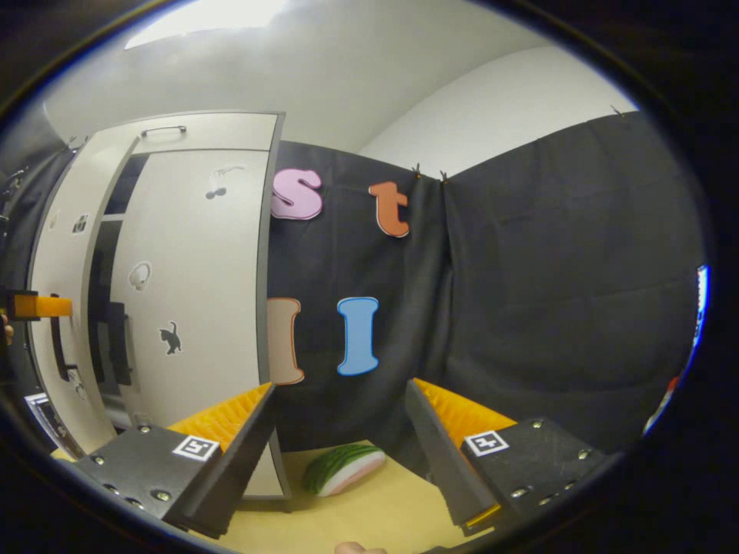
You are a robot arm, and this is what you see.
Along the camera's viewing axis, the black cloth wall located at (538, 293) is 0.651 metres out.
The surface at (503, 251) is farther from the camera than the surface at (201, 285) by 0.476 metres.
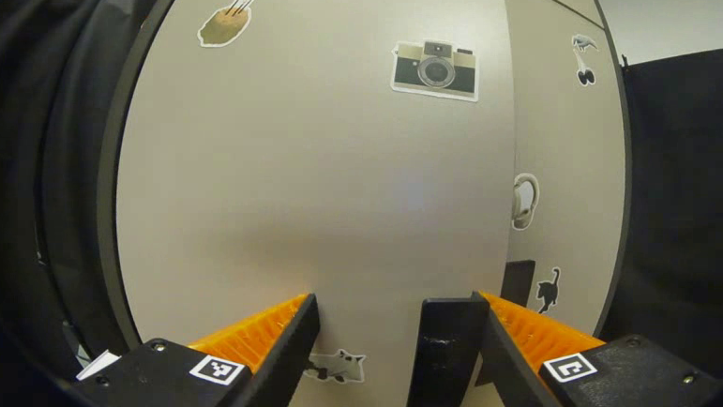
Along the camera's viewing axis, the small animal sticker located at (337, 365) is 0.151 metres out.
